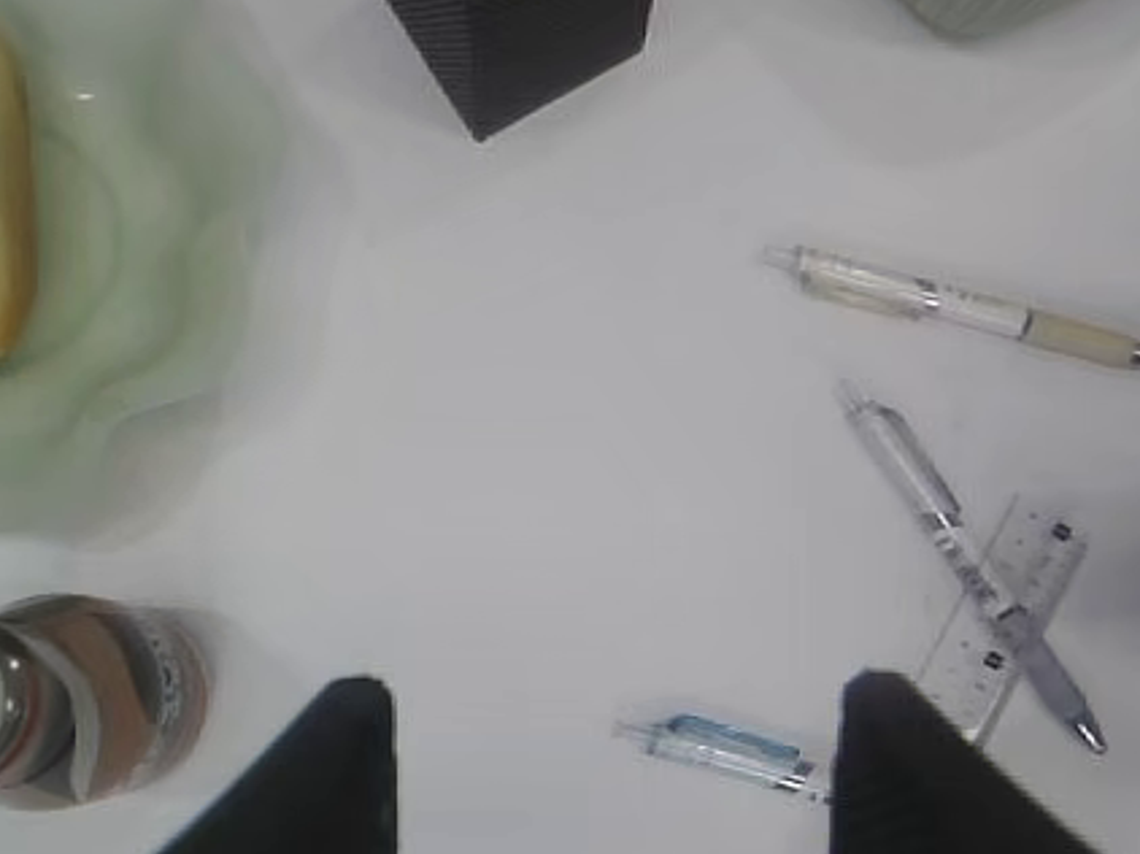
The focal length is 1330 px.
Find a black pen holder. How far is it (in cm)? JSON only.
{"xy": [514, 17], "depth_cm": 39.5}
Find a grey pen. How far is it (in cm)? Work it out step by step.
Position in the image: (892, 444)
Endpoints: (850, 381), (1097, 752)
Size in the image = sqrt((1097 - 850)^2 + (752 - 381)^2) = 446 px
Real size: about 14.6 cm
Distance from the camera = focal length * real size / size in the image = 1330 * 14.6 / 446 = 43.5 cm
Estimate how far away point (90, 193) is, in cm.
45.8
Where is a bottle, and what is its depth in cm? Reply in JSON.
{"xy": [58, 701], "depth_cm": 31.3}
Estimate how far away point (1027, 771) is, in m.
0.44
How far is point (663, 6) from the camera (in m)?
0.49
